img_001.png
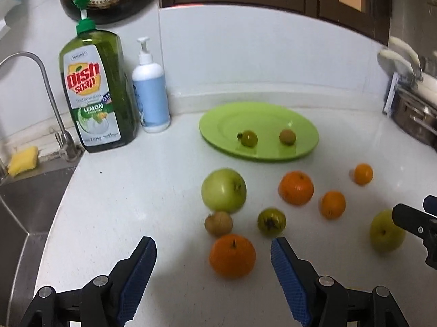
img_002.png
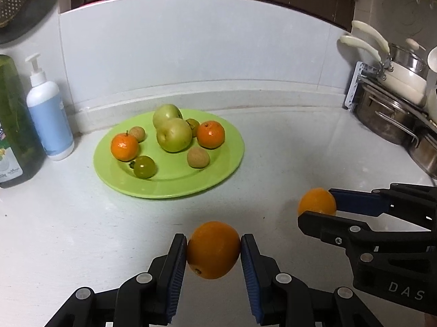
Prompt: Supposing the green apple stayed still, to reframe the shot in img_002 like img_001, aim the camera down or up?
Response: up

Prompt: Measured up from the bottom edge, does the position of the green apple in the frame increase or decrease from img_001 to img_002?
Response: increase

